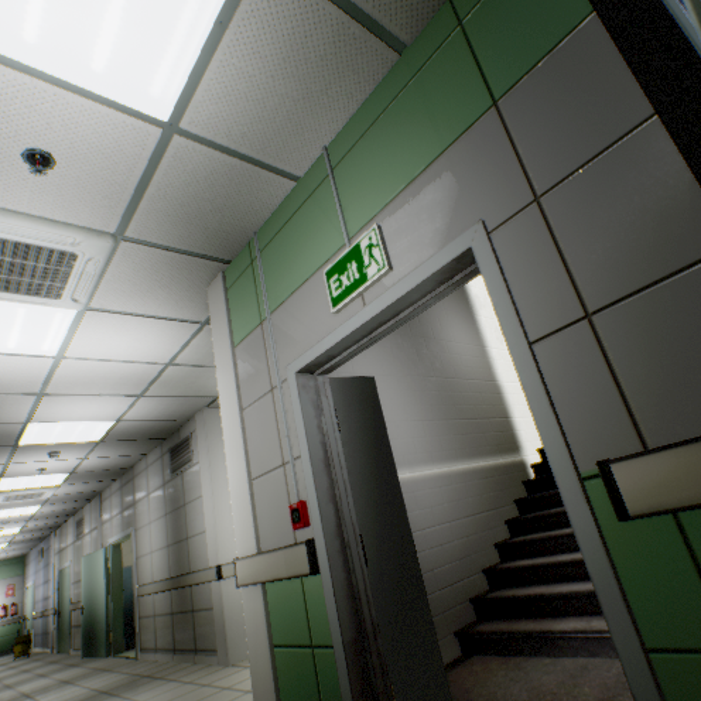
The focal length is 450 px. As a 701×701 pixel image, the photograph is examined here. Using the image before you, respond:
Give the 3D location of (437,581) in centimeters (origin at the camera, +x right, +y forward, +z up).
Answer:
(76, 383, -200)

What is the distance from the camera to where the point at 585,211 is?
1.52 m

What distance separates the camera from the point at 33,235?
9.61 ft

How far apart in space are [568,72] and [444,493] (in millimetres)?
3644

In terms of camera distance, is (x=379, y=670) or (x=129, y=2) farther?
(x=379, y=670)

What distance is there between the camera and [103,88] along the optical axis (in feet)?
7.30

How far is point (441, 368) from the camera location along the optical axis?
5.19 meters

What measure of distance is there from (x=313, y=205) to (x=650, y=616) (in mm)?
2556

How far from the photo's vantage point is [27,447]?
674 cm

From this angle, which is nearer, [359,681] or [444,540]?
[359,681]

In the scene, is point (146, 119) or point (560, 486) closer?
point (560, 486)

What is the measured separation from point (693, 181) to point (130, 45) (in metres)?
2.28

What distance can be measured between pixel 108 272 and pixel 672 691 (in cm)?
384

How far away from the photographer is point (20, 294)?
3.44 metres

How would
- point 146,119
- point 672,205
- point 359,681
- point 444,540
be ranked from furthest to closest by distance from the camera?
point 444,540, point 146,119, point 359,681, point 672,205

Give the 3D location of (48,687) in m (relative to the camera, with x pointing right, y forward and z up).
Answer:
(-4.75, 7.47, -5.36)

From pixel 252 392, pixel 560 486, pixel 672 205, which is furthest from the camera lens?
pixel 252 392

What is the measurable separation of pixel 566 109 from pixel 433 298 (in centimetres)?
93

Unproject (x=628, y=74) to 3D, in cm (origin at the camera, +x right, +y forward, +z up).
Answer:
(92, 145, 91)

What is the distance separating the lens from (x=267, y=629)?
2.78 m

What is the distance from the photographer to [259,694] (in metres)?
2.78

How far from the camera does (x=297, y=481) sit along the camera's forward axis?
271 cm

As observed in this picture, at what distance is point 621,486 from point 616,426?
7.4 inches
